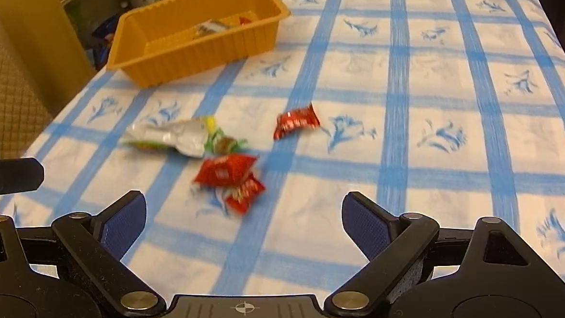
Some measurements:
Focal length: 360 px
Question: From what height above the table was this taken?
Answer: 11.4in

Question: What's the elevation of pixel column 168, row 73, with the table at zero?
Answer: 0.7in

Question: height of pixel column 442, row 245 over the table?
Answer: 8.0in

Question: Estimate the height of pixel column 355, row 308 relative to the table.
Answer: 8.8in

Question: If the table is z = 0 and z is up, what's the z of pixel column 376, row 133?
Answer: 0.0in

